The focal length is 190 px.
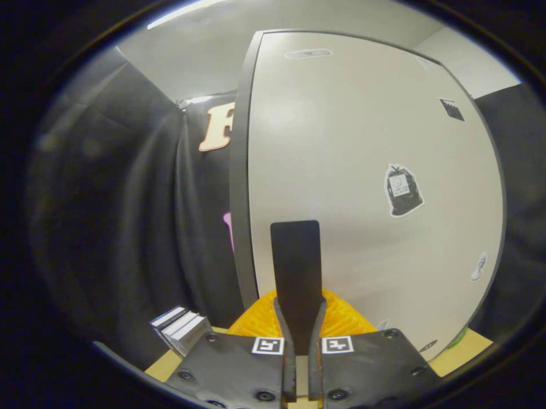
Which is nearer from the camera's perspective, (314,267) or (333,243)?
(314,267)

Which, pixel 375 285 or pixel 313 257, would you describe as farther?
pixel 375 285

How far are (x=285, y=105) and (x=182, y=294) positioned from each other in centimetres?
102.8

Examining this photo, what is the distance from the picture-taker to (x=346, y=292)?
14.1cm

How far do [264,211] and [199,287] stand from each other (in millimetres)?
910

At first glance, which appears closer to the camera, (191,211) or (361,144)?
(361,144)

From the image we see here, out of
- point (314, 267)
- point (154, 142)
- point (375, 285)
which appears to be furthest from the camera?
point (154, 142)

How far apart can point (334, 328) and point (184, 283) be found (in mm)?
998

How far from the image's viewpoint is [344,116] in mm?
151

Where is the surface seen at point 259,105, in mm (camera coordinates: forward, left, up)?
(164, 18, 115)

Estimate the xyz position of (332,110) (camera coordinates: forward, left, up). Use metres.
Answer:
(0.153, -0.053, 0.106)

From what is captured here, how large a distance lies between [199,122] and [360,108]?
0.983 m

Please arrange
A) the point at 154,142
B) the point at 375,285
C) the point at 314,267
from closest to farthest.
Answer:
the point at 314,267
the point at 375,285
the point at 154,142

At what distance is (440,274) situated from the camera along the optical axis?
12.8 centimetres

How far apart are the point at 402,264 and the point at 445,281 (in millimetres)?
83

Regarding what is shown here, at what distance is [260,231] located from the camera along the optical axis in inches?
5.96

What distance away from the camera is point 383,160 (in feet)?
0.465

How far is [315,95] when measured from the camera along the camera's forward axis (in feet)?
0.514

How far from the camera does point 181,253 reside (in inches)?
33.26

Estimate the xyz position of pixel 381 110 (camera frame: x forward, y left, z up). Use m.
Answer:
(0.145, -0.107, 0.115)

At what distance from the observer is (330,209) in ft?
0.485

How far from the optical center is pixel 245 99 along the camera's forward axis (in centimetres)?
16.8

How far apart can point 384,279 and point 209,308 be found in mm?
985
